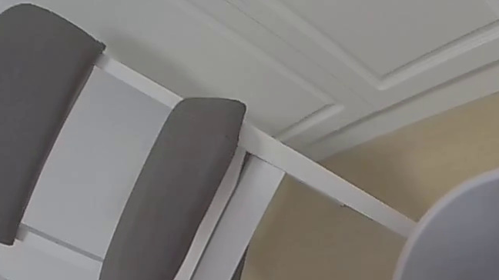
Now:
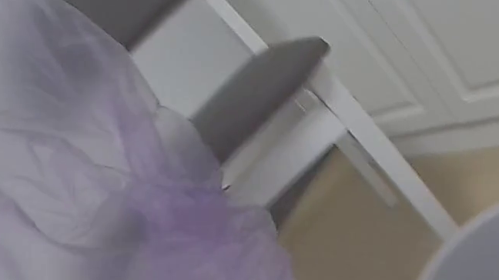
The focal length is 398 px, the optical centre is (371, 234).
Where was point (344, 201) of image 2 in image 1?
[299, 211]
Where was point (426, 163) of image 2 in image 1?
[361, 155]
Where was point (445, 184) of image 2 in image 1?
[383, 168]
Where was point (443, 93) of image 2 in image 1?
[357, 89]
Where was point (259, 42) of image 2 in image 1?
[172, 97]
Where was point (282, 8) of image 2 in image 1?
[182, 53]
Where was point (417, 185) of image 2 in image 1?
[362, 197]
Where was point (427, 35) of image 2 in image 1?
[327, 43]
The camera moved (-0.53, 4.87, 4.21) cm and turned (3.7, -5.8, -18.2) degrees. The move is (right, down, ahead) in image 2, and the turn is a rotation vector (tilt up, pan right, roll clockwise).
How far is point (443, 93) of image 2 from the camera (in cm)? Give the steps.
Match in image 1: (357, 89)
Lens distortion: too large to triangulate
Depth by eye: about 72.8 cm
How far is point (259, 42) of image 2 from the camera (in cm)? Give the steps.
Match in image 1: (172, 97)
Lens distortion: too large to triangulate
Depth by eye: about 64.4 cm
